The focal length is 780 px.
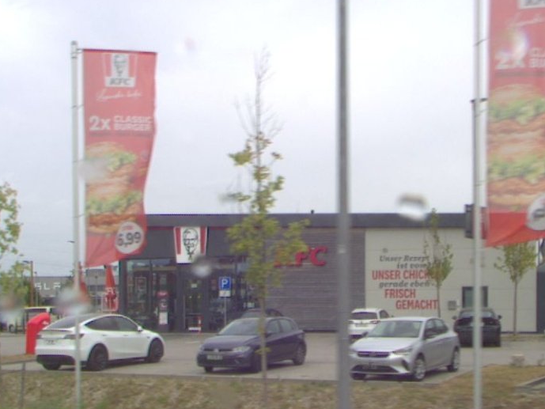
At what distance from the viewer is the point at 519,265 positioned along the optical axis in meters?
34.1

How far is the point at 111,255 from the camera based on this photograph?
1512cm

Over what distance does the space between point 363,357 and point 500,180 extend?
7491 mm

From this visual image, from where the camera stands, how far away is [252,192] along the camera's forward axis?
1324 centimetres

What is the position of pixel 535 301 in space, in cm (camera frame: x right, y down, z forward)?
(1314, 466, 3842)

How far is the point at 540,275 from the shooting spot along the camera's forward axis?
127 ft

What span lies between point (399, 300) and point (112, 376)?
22.5 meters

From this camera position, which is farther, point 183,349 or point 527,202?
point 183,349

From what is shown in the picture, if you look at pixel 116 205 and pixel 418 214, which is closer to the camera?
pixel 116 205

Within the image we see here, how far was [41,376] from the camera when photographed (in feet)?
70.4

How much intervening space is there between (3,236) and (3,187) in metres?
1.07

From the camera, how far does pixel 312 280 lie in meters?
41.4

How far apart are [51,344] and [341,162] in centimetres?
1589

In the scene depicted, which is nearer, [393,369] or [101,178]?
[101,178]

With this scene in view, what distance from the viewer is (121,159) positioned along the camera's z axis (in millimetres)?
14990

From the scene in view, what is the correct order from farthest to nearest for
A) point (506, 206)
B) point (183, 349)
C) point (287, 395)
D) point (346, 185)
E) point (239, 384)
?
1. point (183, 349)
2. point (239, 384)
3. point (287, 395)
4. point (506, 206)
5. point (346, 185)

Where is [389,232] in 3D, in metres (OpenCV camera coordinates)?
(6.10, 1.47, 40.75)

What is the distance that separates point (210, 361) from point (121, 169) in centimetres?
745

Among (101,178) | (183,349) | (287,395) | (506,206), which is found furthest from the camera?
(183,349)

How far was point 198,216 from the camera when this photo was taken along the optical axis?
43.3 m

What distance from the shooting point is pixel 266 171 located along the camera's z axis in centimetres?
1393

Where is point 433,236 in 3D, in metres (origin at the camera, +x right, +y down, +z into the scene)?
(8.27, 1.64, 40.15)

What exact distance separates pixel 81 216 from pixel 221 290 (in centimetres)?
2686
